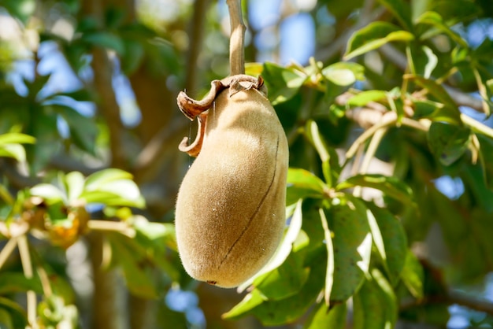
Q1. Determine the distance from the curled dried sepal located at (208, 102) to the green leaf located at (349, 246). I need it in cm.
A1. 22.8 centimetres.

Q2. Actual length of the green leaf located at (349, 246), please. I need it in cm.
A2. 9.5 centimetres.

Q3. What width must the gripper clear to close on the baobab fruit located at (232, 183), in cm?
A3. 7.9 centimetres.

Q4. Would you say the green leaf located at (349, 246) or the baobab fruit located at (232, 183) is farther from the camera?
A4. The green leaf.

Q5. How long is the baobab fruit located at (232, 183) physically, in cm?
A5. 16.5 centimetres.

